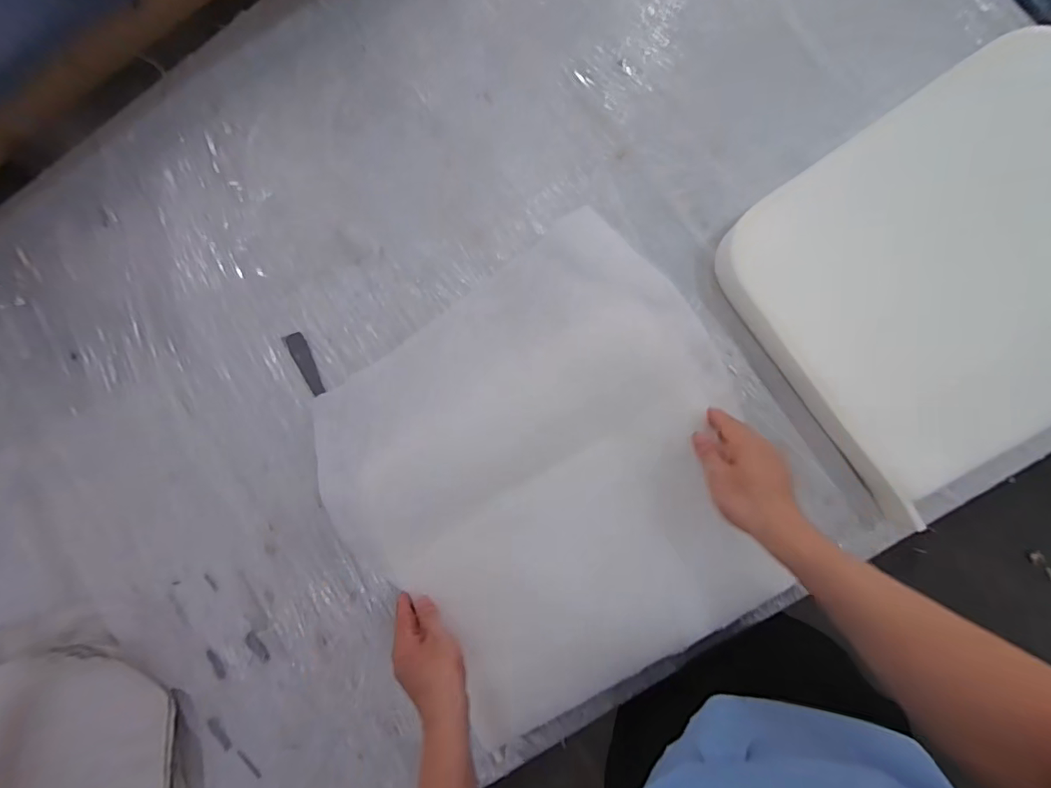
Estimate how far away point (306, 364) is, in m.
0.711
